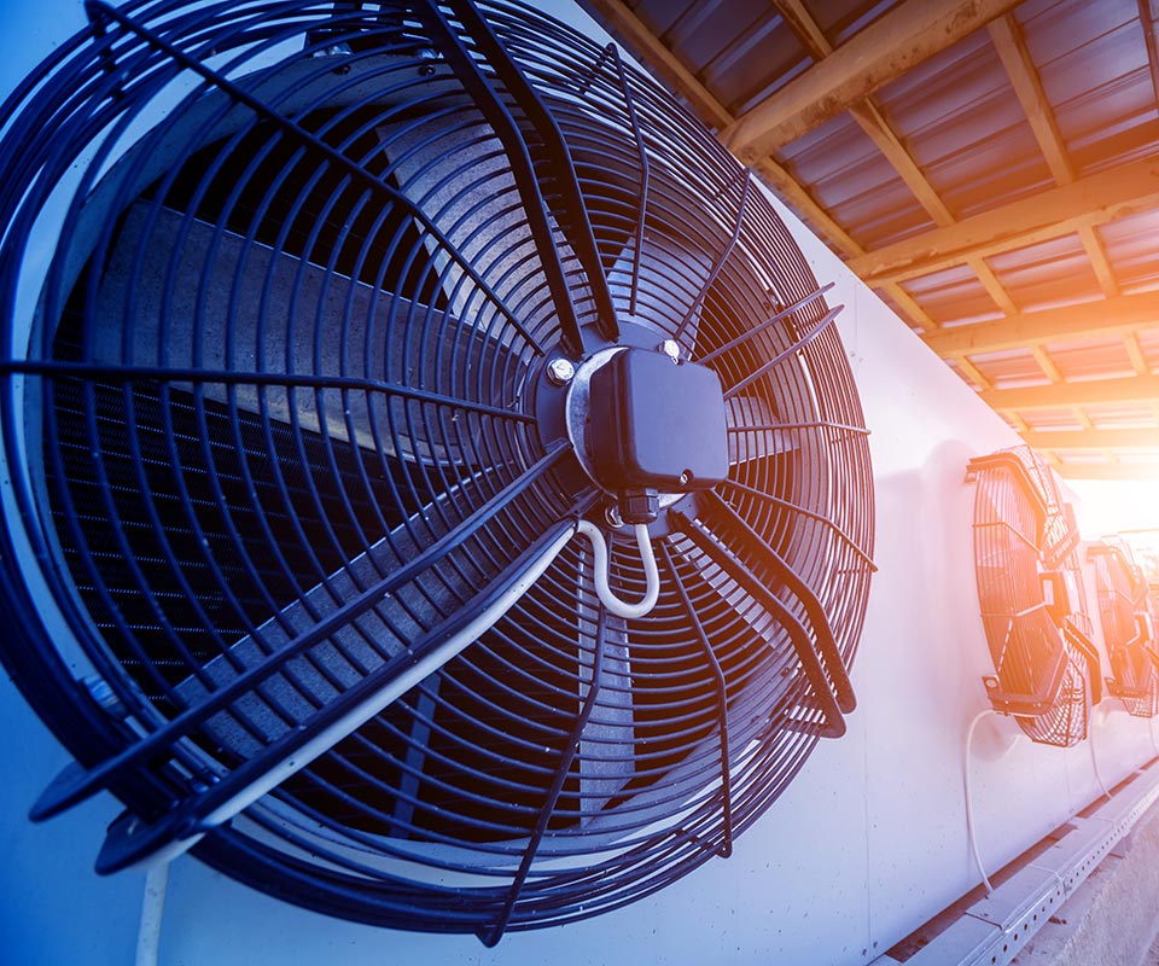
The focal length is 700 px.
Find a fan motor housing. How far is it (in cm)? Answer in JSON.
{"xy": [657, 424], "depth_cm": 44.9}
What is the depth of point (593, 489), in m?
0.467
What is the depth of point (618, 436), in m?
0.441
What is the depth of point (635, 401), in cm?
44.2
